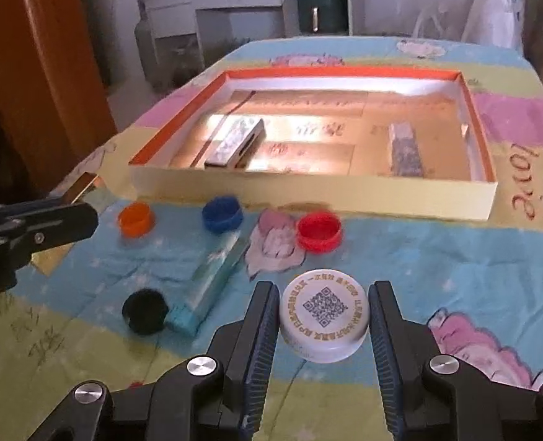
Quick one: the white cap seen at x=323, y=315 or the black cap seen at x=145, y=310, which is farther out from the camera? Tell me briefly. The black cap, I'd say.
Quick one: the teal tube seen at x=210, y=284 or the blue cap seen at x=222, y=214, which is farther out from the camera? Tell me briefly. The blue cap, I'd say.
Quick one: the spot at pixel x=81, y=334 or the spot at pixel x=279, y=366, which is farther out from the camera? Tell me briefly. The spot at pixel x=81, y=334, I'd say.
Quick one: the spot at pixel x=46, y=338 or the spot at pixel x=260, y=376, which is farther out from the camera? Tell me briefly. The spot at pixel x=46, y=338, I'd say.
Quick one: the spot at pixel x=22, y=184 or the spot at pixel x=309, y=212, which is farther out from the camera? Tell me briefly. The spot at pixel x=22, y=184, I'd say.
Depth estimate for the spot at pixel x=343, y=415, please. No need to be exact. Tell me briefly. About 7 inches.
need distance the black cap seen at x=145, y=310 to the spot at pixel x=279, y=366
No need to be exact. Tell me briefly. 4 inches
